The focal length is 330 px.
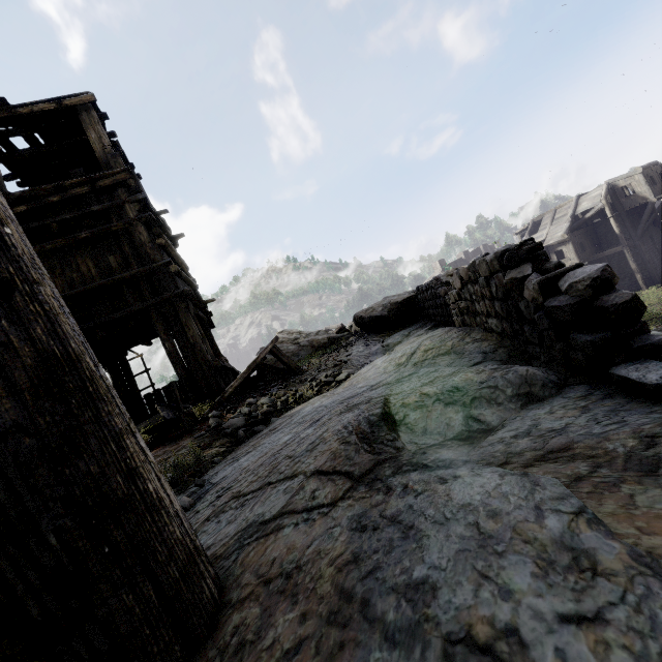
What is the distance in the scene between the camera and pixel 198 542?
108 centimetres

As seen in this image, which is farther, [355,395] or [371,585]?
[355,395]

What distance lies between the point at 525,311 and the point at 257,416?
10.7 ft

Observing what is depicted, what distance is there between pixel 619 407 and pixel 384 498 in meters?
0.95

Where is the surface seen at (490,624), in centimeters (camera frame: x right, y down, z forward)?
(29, 54, 61)

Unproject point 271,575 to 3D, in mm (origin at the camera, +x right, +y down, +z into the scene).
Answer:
(-183, 753, 1019)

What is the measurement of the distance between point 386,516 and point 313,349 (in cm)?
960

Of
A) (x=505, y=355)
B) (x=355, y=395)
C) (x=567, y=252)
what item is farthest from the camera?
(x=567, y=252)

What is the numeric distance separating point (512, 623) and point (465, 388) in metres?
1.43

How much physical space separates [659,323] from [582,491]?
1016 inches

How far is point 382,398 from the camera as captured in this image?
2.34 m

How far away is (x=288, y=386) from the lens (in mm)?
5844

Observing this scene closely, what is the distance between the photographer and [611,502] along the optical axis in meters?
0.83

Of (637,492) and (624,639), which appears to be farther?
(637,492)

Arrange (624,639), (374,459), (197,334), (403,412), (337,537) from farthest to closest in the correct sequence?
(197,334) → (403,412) → (374,459) → (337,537) → (624,639)

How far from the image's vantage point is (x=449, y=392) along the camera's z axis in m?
1.94

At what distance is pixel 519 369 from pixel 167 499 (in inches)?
69.5

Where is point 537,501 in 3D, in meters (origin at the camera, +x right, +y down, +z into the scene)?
(0.57, 0.47, 0.91)

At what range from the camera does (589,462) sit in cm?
101

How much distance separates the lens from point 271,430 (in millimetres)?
3516

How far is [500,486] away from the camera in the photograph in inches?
40.3

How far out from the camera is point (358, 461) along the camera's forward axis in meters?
1.50

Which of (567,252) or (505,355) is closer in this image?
(505,355)
